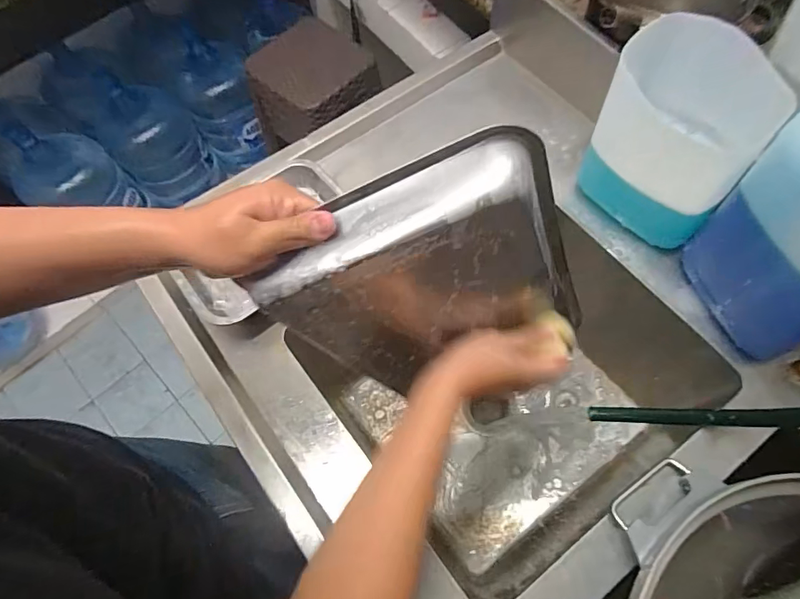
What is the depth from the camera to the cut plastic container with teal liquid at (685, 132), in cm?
57.6
